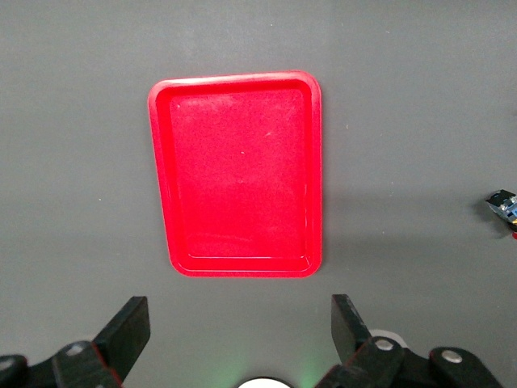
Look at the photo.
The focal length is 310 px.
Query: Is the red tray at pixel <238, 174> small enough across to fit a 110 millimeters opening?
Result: no
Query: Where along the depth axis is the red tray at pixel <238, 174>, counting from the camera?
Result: I'd say 52.5 centimeters.
